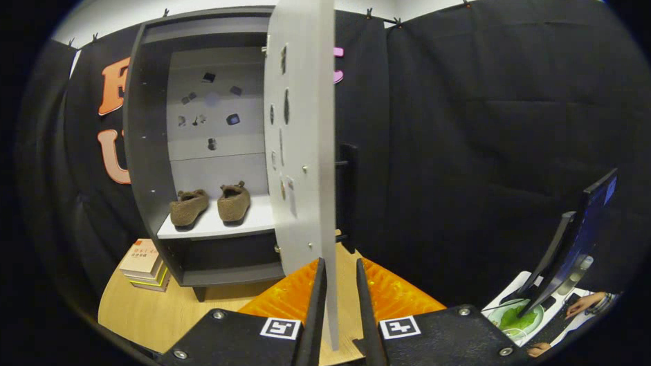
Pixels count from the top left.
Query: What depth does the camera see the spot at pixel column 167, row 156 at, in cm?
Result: Around 62.6cm.
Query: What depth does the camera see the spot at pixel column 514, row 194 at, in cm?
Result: Around 62.0cm.
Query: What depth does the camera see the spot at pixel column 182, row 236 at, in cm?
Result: Around 49.3cm.
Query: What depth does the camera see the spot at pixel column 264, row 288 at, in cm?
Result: Around 67.2cm.
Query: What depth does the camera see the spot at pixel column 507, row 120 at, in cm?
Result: Around 59.5cm.
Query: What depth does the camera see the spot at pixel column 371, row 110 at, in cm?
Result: Around 104.6cm.
